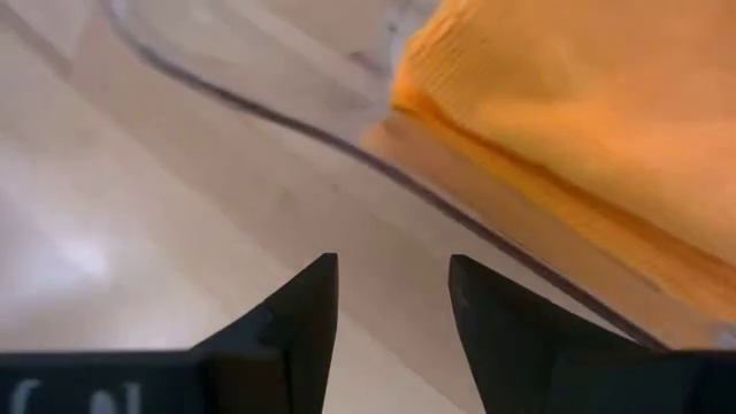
Find the distance between the surface at x=344, y=199 and the camera. Answer in cm.
16.1 centimeters.
I'd like the distance from the camera to the folded orange towel located at x=576, y=127. Answer in cm.
12.6 centimeters.
The surface at x=344, y=199 and the folded orange towel located at x=576, y=127: distance (cm)?
9.1 centimeters.
Please determine how far apart the surface at x=282, y=123 and the surface at x=512, y=101 are. Answer in cm.
9.6 centimeters.
How far off is the surface at x=99, y=43 from the surface at x=329, y=286 (cm)?
20.4 centimeters.
